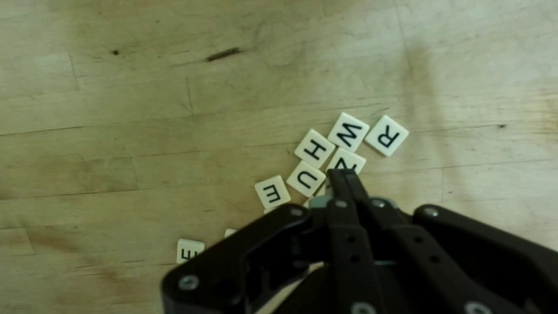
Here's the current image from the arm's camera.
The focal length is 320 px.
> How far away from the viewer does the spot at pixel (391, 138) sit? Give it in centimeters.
about 19.1cm
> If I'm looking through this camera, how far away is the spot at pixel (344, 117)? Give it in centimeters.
about 19.0cm
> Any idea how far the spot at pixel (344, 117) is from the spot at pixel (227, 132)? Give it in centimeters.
about 7.3cm
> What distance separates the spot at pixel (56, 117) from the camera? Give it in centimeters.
about 21.3cm
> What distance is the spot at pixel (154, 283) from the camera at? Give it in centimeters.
about 24.4cm
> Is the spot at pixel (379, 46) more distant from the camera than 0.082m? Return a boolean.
true
